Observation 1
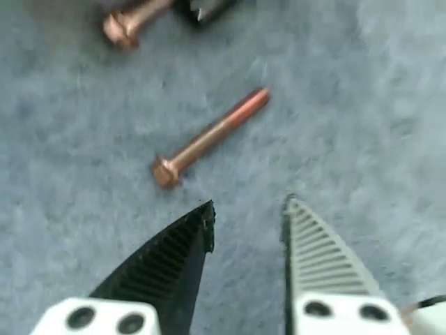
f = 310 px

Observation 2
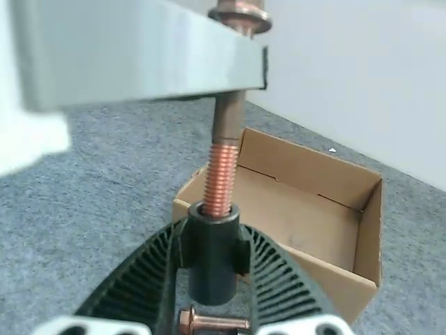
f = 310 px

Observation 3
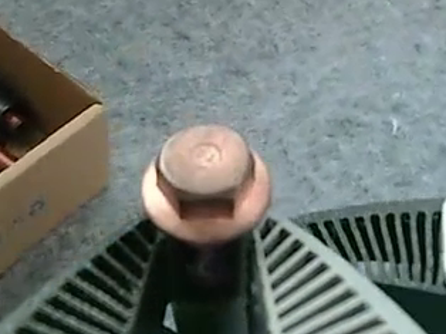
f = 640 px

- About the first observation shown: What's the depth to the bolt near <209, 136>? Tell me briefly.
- Approximately 16.8 cm.
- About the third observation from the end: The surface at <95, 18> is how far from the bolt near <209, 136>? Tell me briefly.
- About 8.2 cm apart.
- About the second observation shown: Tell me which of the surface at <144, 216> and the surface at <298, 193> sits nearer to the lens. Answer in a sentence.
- That's the surface at <144, 216>.
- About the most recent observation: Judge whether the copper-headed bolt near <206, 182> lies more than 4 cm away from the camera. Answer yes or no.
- yes
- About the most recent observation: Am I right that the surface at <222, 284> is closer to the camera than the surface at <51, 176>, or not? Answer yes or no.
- yes
